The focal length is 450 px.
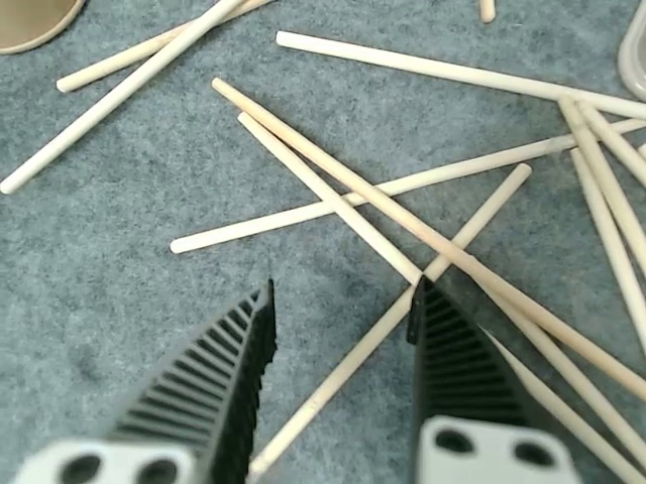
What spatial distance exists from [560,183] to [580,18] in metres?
0.068

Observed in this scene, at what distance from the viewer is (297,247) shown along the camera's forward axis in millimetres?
164

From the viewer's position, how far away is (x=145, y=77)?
0.589 feet

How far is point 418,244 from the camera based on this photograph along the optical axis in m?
0.160

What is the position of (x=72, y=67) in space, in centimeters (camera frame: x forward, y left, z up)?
(18.8, 10.3, 7.3)

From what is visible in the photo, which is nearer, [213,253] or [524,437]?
[524,437]

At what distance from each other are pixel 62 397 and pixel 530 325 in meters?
0.163

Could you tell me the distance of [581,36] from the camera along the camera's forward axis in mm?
174

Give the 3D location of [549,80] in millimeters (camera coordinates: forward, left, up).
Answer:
(171, -85, 62)

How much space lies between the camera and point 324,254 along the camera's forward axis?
0.162m

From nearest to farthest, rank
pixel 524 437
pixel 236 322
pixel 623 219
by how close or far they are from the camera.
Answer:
pixel 524 437 → pixel 236 322 → pixel 623 219

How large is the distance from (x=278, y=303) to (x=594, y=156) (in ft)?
0.399

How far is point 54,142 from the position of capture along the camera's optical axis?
0.176 meters

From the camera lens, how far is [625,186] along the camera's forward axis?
160 mm

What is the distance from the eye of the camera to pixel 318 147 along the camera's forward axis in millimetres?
172

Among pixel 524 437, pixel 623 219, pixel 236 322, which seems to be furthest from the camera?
pixel 623 219

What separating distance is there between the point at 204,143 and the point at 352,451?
0.123 meters

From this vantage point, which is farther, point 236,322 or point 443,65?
point 443,65

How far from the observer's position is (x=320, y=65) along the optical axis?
0.180 metres

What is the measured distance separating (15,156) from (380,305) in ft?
0.506

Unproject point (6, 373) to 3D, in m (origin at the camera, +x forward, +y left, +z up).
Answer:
(0.164, 0.114, -0.046)

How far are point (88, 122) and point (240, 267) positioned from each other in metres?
0.084
